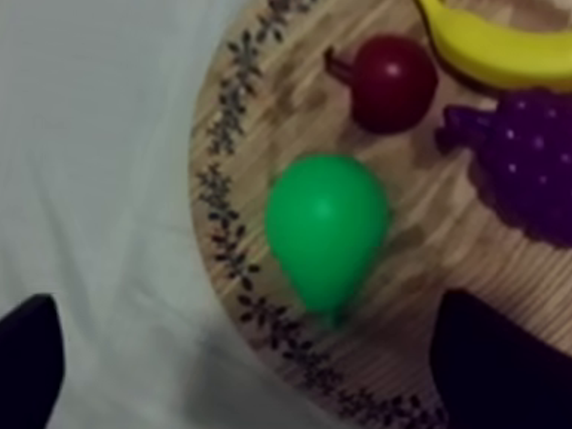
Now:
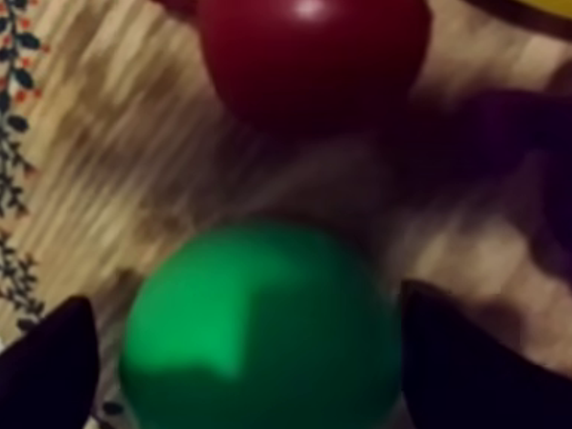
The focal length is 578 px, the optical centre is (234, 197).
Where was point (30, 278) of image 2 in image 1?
[225, 189]
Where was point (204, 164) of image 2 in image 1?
[331, 141]
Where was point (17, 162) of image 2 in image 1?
[234, 128]
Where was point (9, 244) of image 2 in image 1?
[218, 169]
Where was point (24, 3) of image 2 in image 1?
[256, 53]
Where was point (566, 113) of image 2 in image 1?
[483, 116]
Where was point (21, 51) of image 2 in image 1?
[249, 75]
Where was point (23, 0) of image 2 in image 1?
[255, 51]
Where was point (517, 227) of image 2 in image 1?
[472, 185]
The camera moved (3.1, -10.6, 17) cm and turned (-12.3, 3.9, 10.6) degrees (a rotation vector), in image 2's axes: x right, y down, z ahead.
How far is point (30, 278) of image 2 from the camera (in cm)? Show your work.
In image 1: (225, 189)
Lens distortion: too large to triangulate
Depth ≈ 18.2 cm
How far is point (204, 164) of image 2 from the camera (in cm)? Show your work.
In image 1: (331, 141)
Lens distortion: small
Corrected for the turn = (331, 141) rotated by (12.3, -3.9, -10.6) degrees = (271, -1)
Shift in y = -1 - 164 = -165 px
Pixels from centre = -1 - 197 = -198 px
Depth = (focal length * move down - pixels from centre * move ahead) / shift = (578 * (-10.6) - (-198) * 17) / (-165) = (-6126.8 - (-3366)) / (-165) = -2760.8 / (-165) = 16.7 cm
